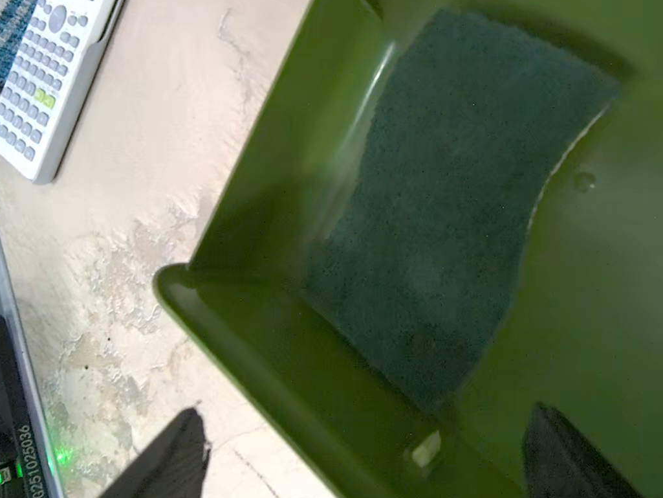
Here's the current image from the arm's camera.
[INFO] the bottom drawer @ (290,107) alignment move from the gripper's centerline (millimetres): left 30, then up 41
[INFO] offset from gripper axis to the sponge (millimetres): right 30, then up 14
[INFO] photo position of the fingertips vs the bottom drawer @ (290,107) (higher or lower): lower
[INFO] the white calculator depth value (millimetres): 287
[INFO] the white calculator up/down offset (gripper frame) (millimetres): up 42
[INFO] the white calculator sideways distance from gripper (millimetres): left 201
